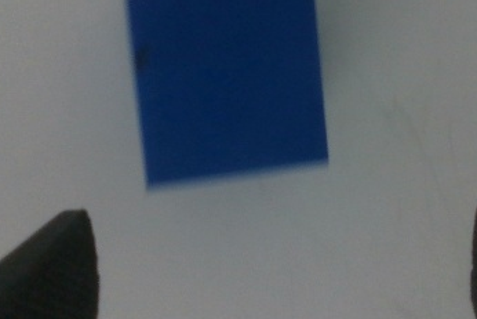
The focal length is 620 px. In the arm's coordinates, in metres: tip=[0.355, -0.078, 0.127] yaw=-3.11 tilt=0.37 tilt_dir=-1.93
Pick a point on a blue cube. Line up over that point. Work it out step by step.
Blue cube: at (225, 43)
Going straight down, the gripper lands at: (244, 167)
Error right in the image ~ -0.009 m
Error up in the image ~ 0.041 m
Image right, in the arm's axes = (cos(yaw), sin(yaw)) = (cos(-3.11), sin(-3.11)) = (-1.000, -0.032)
Image up, in the arm's axes = (-sin(yaw), cos(yaw)) = (0.032, -1.000)
Move = error right * image right + error up * image up = -0.009 * (-1.000, -0.032) + 0.041 * (0.032, -1.000) = (0.010, -0.041) m
New position = tip + move = (0.355, -0.078) + (0.010, -0.041) = (0.365, -0.119) m
Length of the move = sqrt(0.010**2 + (-0.041)**2) = 0.042 m
Lined up before moving (within 0.02 m)? 0.042 >= 0.02, so no
